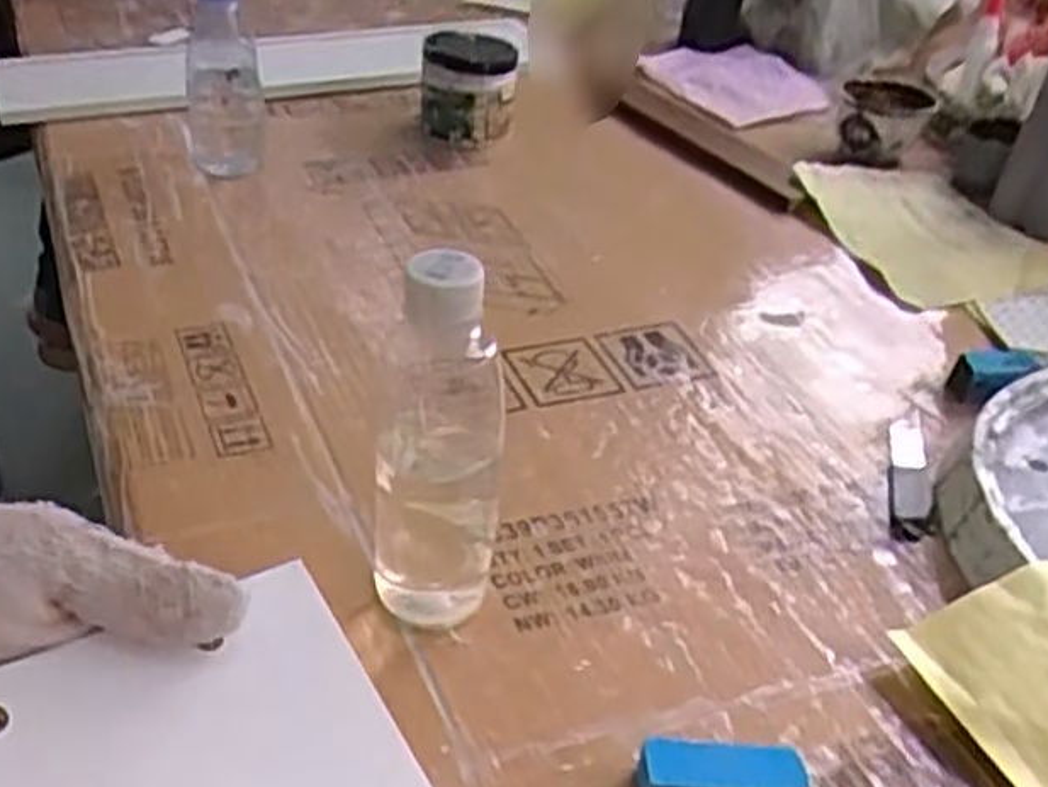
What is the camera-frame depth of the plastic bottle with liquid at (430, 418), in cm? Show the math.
Edge pixels: (452, 249), (427, 628)
Actual span across the line of sight ~ 16.6 cm
Span in the image = sqrt((452 - 427)**2 + (628 - 249)**2) = 380 px
Focal length ~ 1120 px
Distance = focal length * actual span / span in the image = 1120 * 16.6 / 380 = 48.9 cm
